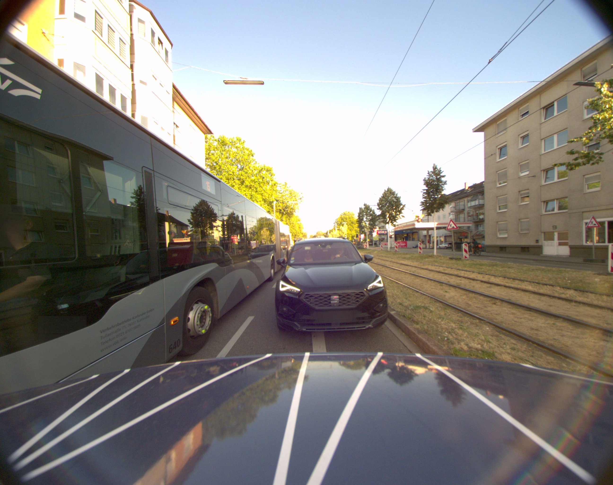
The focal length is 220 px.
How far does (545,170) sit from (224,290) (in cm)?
2742

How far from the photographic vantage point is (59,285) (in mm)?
1609

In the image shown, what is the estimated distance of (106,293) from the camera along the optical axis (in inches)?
69.9

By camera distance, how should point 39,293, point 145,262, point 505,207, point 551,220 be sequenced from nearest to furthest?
point 39,293 → point 145,262 → point 551,220 → point 505,207

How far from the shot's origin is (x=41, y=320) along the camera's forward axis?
150 cm

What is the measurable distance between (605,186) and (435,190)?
10.5m

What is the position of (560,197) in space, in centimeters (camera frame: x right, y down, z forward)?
(2057, -383, 1748)

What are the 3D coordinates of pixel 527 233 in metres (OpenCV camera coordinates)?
(20.49, -1.05, 20.01)

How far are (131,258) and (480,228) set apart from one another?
57.2 metres

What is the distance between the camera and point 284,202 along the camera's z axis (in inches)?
2046

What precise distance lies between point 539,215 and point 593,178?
4146 millimetres

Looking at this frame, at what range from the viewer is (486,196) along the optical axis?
24576 millimetres

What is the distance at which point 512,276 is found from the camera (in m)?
9.10

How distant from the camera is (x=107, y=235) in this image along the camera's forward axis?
1858mm

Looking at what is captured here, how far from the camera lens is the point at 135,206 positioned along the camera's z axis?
6.92 ft

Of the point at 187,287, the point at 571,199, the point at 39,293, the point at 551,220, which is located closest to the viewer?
the point at 39,293

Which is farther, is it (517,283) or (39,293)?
(517,283)

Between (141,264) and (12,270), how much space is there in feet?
2.45

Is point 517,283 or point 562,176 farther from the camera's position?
point 562,176

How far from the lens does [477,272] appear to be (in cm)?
1042

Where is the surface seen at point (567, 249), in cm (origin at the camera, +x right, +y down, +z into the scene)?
(2072, 34, 1713)

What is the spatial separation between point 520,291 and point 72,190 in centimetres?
974

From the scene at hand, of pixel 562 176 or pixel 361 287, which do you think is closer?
pixel 361 287
